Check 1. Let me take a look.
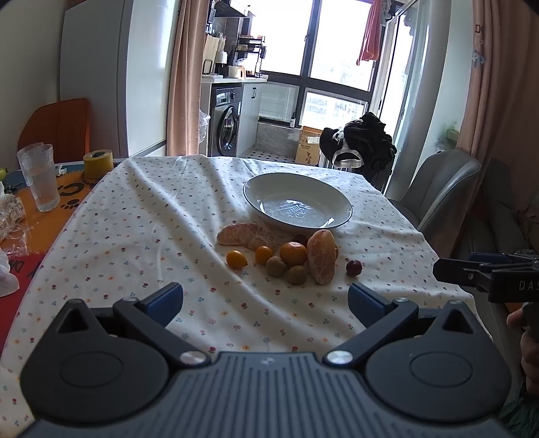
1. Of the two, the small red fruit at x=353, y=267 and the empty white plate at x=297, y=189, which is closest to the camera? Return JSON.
{"estimate": "small red fruit"}
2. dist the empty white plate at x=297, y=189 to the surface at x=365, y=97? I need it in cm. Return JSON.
{"estimate_cm": 260.4}
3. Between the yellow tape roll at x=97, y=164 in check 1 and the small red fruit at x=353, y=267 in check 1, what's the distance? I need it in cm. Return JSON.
{"estimate_cm": 58.9}
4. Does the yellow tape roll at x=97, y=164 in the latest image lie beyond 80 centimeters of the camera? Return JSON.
{"estimate": false}
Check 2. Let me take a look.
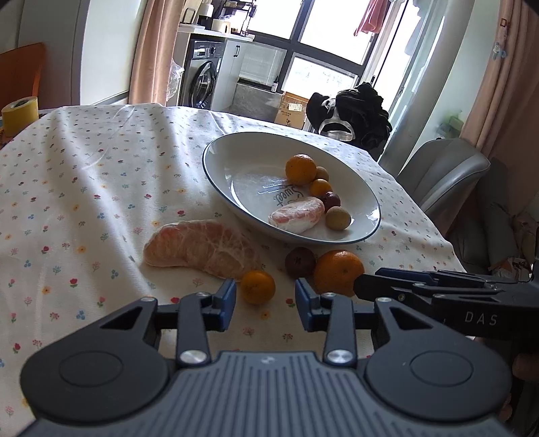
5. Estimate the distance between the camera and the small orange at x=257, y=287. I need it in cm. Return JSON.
{"estimate_cm": 17.1}
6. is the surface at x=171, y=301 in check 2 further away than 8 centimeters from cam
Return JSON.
{"estimate": true}
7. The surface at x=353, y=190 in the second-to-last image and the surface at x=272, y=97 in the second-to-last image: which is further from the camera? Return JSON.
{"estimate": "surface at x=272, y=97 in the second-to-last image"}
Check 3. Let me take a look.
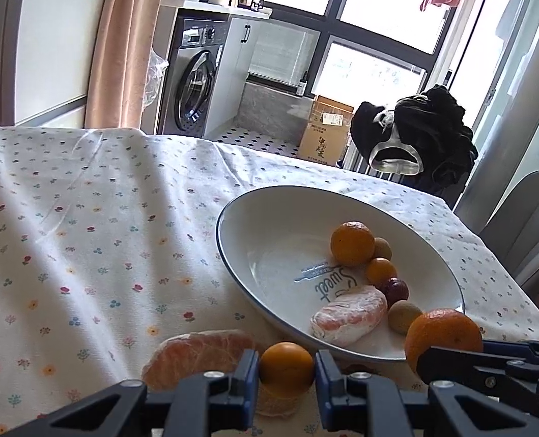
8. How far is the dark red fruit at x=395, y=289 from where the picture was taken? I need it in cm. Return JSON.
{"estimate_cm": 28.8}
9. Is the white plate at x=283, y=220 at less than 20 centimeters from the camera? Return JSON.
{"estimate": false}
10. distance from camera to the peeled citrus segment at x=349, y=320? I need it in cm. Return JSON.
{"estimate_cm": 24.1}
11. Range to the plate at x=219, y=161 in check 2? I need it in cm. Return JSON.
{"estimate_cm": 26.9}
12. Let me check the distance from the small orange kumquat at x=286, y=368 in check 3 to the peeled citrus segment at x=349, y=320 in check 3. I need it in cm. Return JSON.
{"estimate_cm": 12.1}
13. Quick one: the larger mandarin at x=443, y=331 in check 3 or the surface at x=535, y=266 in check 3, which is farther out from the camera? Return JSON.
{"estimate": "surface at x=535, y=266 in check 3"}
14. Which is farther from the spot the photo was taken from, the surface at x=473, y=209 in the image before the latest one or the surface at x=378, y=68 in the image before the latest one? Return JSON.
{"estimate": "surface at x=378, y=68 in the image before the latest one"}
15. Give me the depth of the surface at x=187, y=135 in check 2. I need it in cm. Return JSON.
{"estimate_cm": 35.4}
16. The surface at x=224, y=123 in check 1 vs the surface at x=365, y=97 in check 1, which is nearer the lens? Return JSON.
{"estimate": "surface at x=224, y=123 in check 1"}
